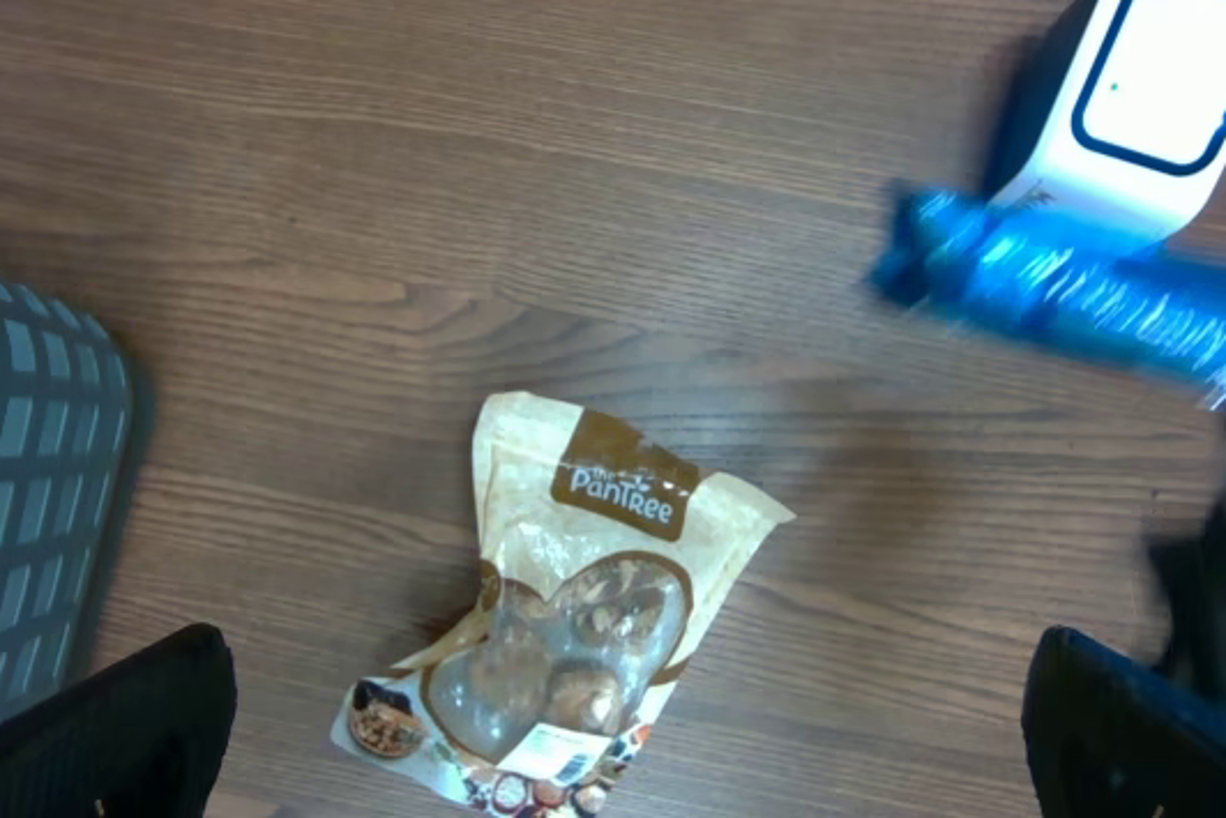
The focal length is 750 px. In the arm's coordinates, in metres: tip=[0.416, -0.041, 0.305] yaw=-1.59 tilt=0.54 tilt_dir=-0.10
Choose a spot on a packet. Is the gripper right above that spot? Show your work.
Packet: pixel (510, 715)
Spot straight below the gripper: (588, 521)
Error right in the image ≈ -0.034 m
Error up in the image ≈ -0.087 m
Image right, in the arm's axes = (cos(yaw), sin(yaw)) = (cos(-1.59), sin(-1.59)) = (-0.019, -1.000)
Image up, in the arm's axes = (-sin(yaw), cos(yaw)) = (1.000, -0.019)
Move = error right × image right + error up × image up = -0.034 × (-0.019, -1.000) + (-0.087) × (1.000, -0.019) = (-0.086, 0.036) m
Goal = tip + move = (0.416, -0.041) + (-0.086, 0.036) = (0.330, -0.005) m
Distance to move = √((-0.086)² + 0.036²) = 0.093 m
Lined up (within 0.02 m)? 0.093 ≥ 0.02, so no
